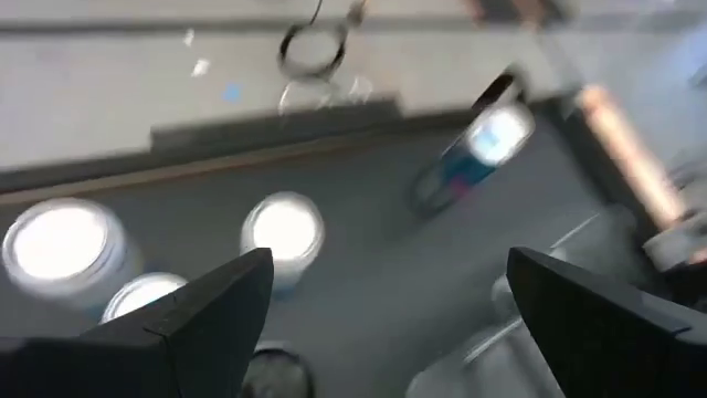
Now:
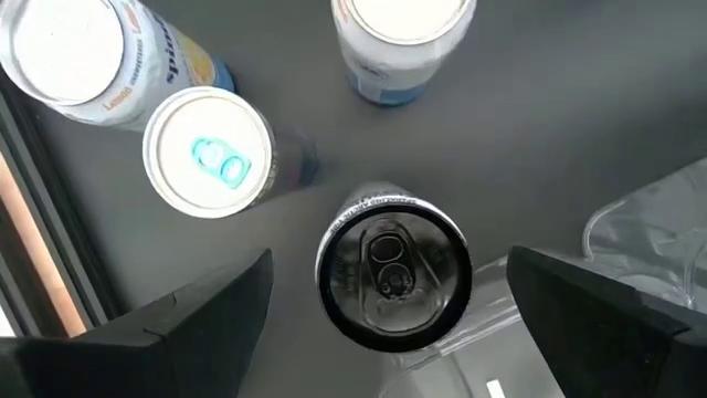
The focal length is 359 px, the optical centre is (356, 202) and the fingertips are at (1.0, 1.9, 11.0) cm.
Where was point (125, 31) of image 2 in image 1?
[104, 239]
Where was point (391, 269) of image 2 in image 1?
[270, 393]
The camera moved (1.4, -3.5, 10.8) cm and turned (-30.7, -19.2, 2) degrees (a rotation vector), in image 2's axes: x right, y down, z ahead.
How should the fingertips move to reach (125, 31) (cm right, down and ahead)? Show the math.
Match in image 1: (104, 239)
Lens distortion: small
With the camera's turn undone = (104, 239) rotated by (30.7, 19.2, -2) degrees = (241, 51)
Parallax in x = 241 − 125 = 116 px
Pixels from centre = 241 − 356 = -115 px
Depth = (focal length × move right − pixels from centre × move ahead) / parallax = (359 × 1.4 − (-115) × 10.8) / 116 = (502.6 − (-1242)) / 116 = 1744.6 / 116 = 15.0 cm
Right of the camera ≈ -9.8 cm
Down from the camera ≈ -7.2 cm
From the fingertips = (right, down, depth) − fingertips = (-9.8, -7.2, 15.0) − (1.0, 1.9, 11.0) = (-10.8, -9.1, 4.0) cm
If I closed now, would that point be between the fingertips? no
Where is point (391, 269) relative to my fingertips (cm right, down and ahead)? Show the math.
Match in image 1: (270, 393)
Lens distortion: small
With the camera's turn undone = (270, 393) rotated by (30.7, 19.2, -2) degrees = (400, 183)
Parallax in y = 183 − 269 = -86 px
Pixels from centre = 183 − 202 = -19 px
Depth = (focal length × move down − pixels from centre × move ahead) / parallax = (359 × (-3.5) − (-19) × 10.8) / (-86) = (-1256.5 − (-205.2)) / (-86) = -1051.3 / (-86) = 12.2 cm
Right of the camera = (x − centre x) × depth / focal length = (391 − 356) × 12.2 / 359 = 1.2 cm
Down from the camera = (y − centre y) × depth / focal length = (269 − 202) × 12.2 / 359 = 2.3 cm
From the fingertips = (right, down, depth) − fingertips = (1.2, 2.3, 12.2) − (1.0, 1.9, 11.0) = (0.2, 0.4, 1.2) cm
If I closed now, would that point be between the fingertips? maybe
